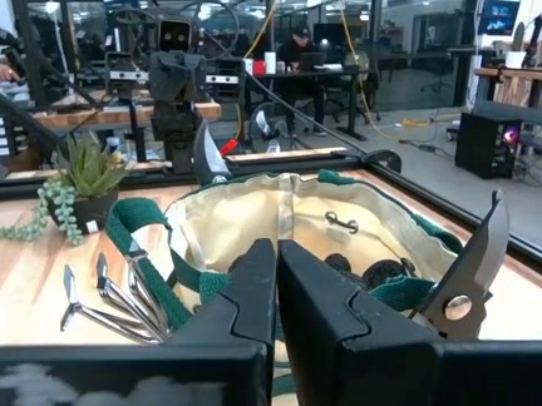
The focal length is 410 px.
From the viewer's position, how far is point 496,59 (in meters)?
3.616

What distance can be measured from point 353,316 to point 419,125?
5131 millimetres

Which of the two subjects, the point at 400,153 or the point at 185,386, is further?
the point at 400,153

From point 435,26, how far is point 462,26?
337 mm

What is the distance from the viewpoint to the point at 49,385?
0.034 m

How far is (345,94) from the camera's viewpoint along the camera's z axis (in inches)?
184.60

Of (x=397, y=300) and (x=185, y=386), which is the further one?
(x=397, y=300)

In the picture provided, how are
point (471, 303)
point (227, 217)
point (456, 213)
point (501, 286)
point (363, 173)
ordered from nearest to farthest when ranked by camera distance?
point (471, 303) → point (227, 217) → point (501, 286) → point (456, 213) → point (363, 173)

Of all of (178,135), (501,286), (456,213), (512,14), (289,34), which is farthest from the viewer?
(289,34)

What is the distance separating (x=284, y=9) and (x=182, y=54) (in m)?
4.283

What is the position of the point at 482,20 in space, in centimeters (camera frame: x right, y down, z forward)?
(193.1, -167.3, 381.5)

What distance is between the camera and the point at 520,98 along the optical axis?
3612mm

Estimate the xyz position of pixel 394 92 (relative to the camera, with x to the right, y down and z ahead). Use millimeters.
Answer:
(1447, -1310, 4893)

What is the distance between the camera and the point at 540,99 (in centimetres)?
351.6

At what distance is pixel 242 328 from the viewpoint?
0.063 m

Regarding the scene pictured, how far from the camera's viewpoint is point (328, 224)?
1.025 feet

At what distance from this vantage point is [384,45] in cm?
469.7

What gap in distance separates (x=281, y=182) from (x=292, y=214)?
0.090 ft

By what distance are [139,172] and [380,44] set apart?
4.536 metres

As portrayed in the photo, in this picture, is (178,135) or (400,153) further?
(400,153)

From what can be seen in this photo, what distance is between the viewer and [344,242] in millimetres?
302

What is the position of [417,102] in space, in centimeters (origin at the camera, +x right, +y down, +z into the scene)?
(174.3, -121.3, 499.6)

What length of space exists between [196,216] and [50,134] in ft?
1.702
